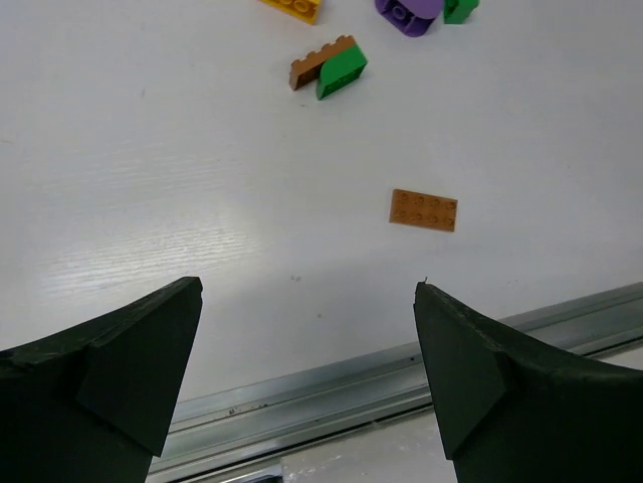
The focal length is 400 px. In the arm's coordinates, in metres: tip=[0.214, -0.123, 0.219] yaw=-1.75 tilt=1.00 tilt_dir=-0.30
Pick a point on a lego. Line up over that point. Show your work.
Lego: pixel (420, 210)
Where the gripper would land: (271, 286)
Error right in the image ≈ 0.137 m
Error up in the image ≈ 0.073 m
Image right, in the arm's axes = (cos(yaw), sin(yaw)) = (cos(-1.75), sin(-1.75)) = (-0.178, -0.984)
Image up, in the arm's axes = (-sin(yaw), cos(yaw)) = (0.984, -0.178)
Move = error right × image right + error up × image up = 0.137 × (-0.178, -0.984) + 0.073 × (0.984, -0.178) = (0.047, -0.148) m
New position = tip + move = (0.214, -0.123) + (0.047, -0.148) = (0.261, -0.271) m
Length of the move = √(0.047² + (-0.148)²) = 0.155 m
Lined up already (within 0.02 m)? 0.155 ≥ 0.02, so no
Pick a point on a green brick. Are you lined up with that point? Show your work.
Green brick: pixel (343, 69)
Where the gripper would land: (271, 286)
Error right in the image ≈ 0.055 m
Error up in the image ≈ 0.188 m
Image right, in the arm's axes = (cos(yaw), sin(yaw)) = (cos(-1.75), sin(-1.75)) = (-0.178, -0.984)
Image up, in the arm's axes = (-sin(yaw), cos(yaw)) = (0.984, -0.178)
Move = error right × image right + error up × image up = 0.055 × (-0.178, -0.984) + 0.188 × (0.984, -0.178) = (0.175, -0.088) m
New position = tip + move = (0.214, -0.123) + (0.175, -0.088) = (0.389, -0.211) m
Length of the move = √(0.175² + (-0.088)²) = 0.196 m
Lined up (within 0.02 m)? 0.196 ≥ 0.02, so no
